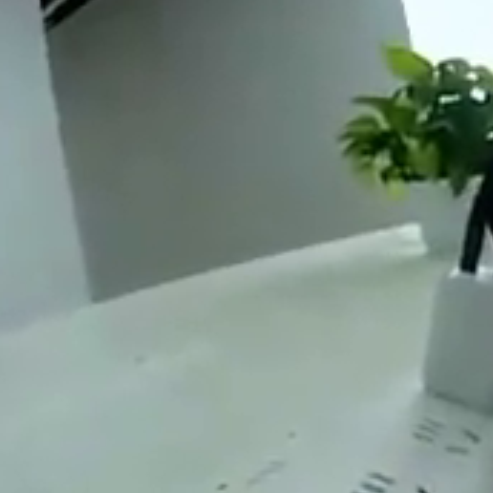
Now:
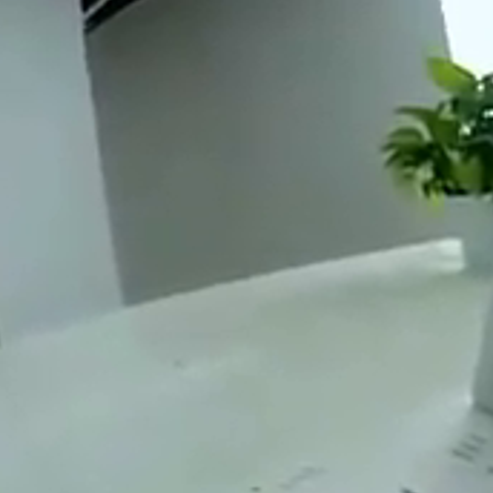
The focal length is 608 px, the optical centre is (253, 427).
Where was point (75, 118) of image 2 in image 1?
[38, 117]
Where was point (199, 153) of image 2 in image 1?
[161, 147]
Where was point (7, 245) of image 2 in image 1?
out of view
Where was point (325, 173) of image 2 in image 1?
[287, 162]
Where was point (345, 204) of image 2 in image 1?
[308, 193]
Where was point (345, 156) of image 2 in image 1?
[304, 147]
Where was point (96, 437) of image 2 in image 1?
[60, 433]
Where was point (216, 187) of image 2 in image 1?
[180, 180]
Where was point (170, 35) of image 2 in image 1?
[130, 30]
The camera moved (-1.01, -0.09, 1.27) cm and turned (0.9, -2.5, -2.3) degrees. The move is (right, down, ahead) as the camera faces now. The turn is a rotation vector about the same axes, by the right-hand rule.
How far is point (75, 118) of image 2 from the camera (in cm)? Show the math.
Same point in image 1: (38, 117)
Lens distortion: too large to triangulate
Estimated depth ~ 270.0 cm
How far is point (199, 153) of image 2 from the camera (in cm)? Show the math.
Same point in image 1: (161, 147)
Lens distortion: too large to triangulate
Estimated depth ~ 311.4 cm
